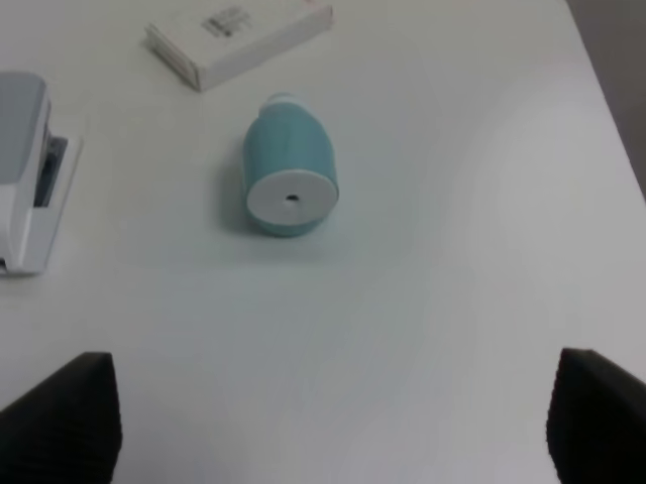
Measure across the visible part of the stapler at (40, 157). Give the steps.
Physical size ≈ 12.8 cm
Edges: (40, 78), (40, 272)
Size in the image = 272 − 78 = 194 px
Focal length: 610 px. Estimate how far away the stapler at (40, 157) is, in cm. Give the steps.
Distance = focal length × physical size ÷ size in the image = 610 × 12.8 ÷ 194 = 40.2 cm
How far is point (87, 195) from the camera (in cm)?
45.7
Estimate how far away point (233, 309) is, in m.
0.408
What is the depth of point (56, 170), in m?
0.437
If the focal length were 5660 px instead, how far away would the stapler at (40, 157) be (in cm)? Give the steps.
Distance = focal length × physical size ÷ size in the image = 5660 × 12.8 ÷ 194 = 373.4 cm
